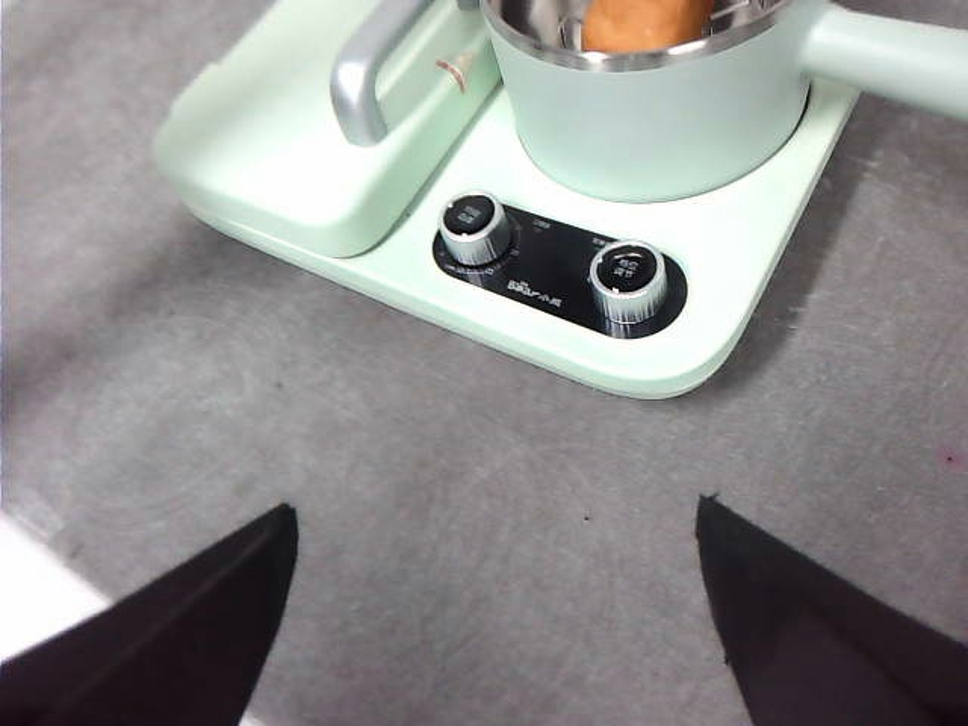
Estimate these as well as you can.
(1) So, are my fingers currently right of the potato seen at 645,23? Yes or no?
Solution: no
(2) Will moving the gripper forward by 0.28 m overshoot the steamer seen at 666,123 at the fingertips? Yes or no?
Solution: yes
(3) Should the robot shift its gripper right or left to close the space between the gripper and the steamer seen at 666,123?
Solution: right
